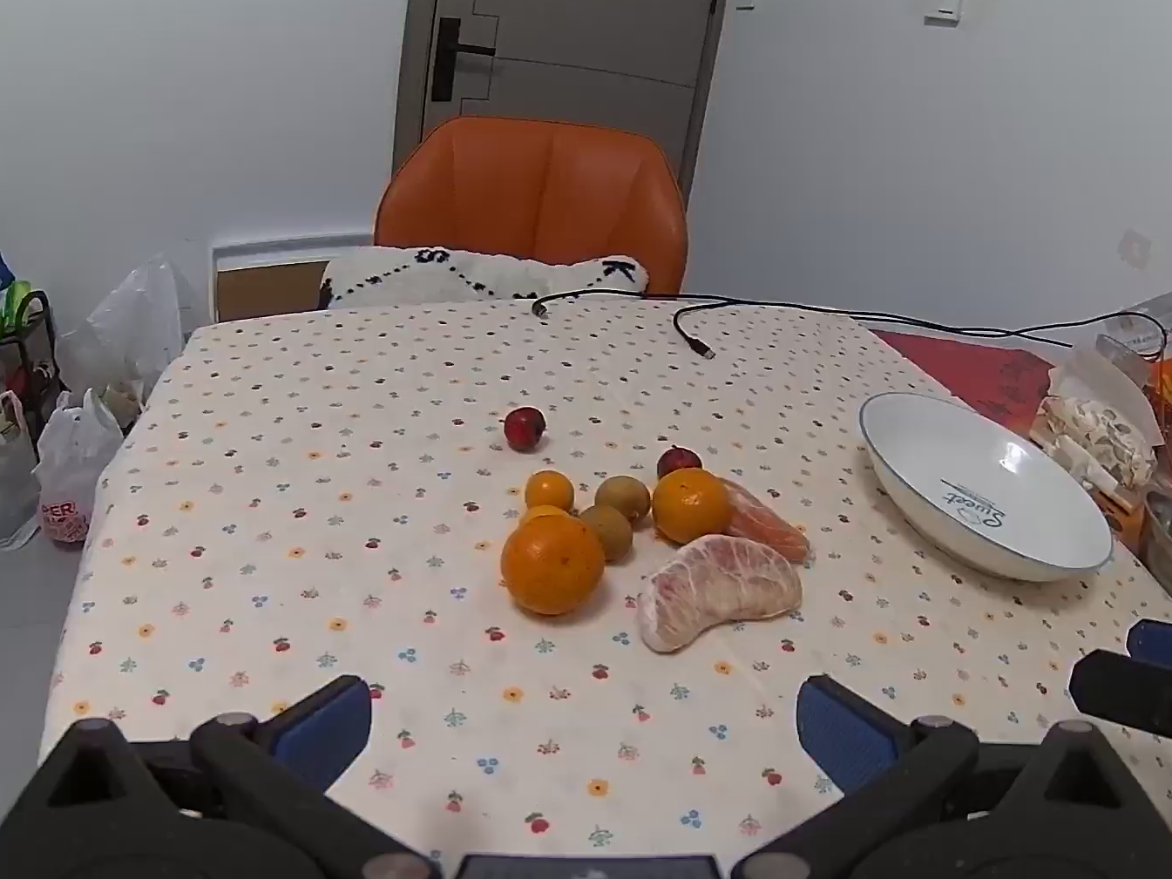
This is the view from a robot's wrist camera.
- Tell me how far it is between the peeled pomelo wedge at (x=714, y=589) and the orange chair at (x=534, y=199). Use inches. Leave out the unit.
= 34
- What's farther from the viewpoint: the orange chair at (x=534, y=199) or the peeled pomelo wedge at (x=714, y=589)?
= orange chair
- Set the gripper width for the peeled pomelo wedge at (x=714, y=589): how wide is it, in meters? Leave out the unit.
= 0.04
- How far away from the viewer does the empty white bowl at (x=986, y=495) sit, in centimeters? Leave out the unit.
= 42
